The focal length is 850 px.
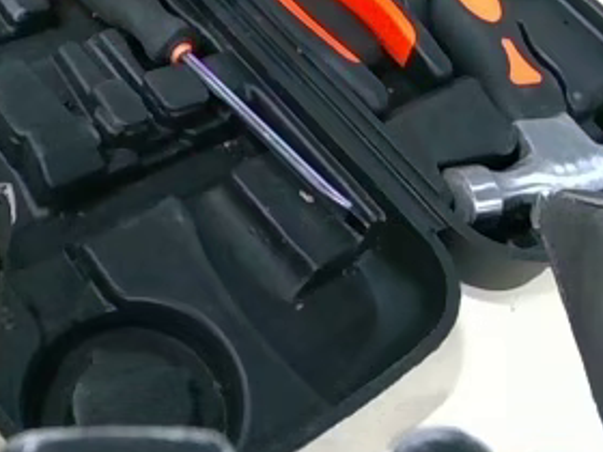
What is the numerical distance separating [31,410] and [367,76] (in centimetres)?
16.0

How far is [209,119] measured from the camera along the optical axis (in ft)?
0.926

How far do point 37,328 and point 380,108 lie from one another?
13.8 cm

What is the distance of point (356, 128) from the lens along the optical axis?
11.20 inches

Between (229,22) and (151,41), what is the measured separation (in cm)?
2.9

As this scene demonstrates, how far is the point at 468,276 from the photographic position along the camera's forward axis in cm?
27.8

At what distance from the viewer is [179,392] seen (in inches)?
8.93

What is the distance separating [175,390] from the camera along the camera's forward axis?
0.227m

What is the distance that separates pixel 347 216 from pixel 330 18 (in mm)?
92

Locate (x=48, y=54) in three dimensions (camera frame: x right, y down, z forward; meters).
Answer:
(-0.088, -0.060, 0.288)

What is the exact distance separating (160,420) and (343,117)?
11.9cm

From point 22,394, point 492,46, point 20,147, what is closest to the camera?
point 22,394

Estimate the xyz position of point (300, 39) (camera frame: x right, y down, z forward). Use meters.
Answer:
(-0.001, -0.066, 0.301)

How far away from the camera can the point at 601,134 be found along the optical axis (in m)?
0.325

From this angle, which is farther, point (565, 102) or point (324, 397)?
point (565, 102)

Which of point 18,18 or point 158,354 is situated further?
point 18,18

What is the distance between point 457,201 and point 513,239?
2.2 cm

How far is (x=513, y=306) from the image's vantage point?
28.3cm

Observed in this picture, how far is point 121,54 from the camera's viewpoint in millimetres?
283

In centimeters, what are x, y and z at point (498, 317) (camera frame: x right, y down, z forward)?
(6.2, 2.9, 27.8)

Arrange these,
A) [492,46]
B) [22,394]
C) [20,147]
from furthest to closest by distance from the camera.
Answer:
[492,46] → [20,147] → [22,394]

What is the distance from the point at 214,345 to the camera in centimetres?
23.2
